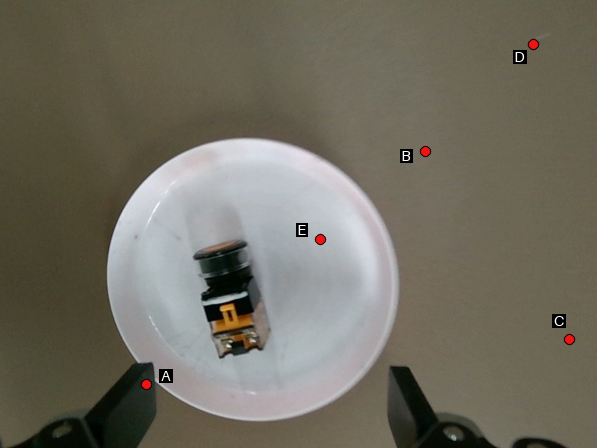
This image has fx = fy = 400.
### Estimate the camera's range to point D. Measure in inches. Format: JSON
{"value_in": 9.3}

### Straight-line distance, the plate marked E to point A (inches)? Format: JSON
{"value_in": 5.6}

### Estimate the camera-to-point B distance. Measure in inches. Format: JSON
{"value_in": 9.9}

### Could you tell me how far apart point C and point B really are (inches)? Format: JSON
{"value_in": 6.4}

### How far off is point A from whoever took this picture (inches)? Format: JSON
{"value_in": 5.6}

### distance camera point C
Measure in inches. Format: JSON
{"value_in": 10.4}

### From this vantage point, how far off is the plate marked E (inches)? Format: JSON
{"value_in": 10.2}

